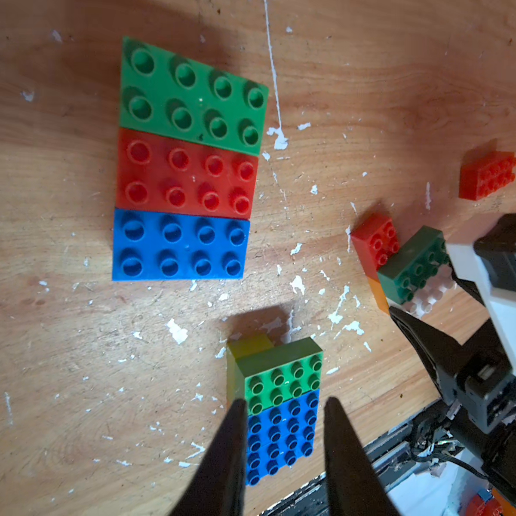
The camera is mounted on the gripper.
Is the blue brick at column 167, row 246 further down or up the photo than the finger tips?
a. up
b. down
a
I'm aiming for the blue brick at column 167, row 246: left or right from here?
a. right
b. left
b
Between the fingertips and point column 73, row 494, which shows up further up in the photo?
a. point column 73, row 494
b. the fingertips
b
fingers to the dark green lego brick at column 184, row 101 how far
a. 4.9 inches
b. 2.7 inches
a
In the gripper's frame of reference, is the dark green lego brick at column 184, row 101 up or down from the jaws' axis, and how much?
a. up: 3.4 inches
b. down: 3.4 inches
a
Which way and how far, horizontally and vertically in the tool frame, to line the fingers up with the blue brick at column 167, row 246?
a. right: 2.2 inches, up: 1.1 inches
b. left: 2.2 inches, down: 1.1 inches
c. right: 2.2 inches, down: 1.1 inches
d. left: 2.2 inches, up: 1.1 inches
d
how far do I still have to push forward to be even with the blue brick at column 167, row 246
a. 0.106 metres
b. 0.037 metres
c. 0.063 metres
c
